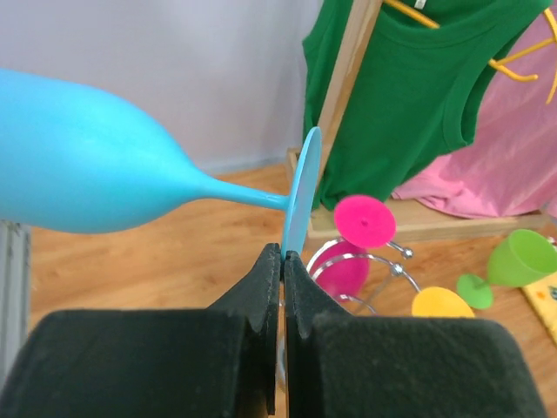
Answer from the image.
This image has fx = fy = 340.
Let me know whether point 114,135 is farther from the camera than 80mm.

Yep.

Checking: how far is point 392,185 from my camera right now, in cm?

63cm.

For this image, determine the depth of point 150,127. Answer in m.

0.17m.

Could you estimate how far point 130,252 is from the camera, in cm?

62cm.

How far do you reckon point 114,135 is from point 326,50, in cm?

46cm.

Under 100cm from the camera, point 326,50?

Yep.

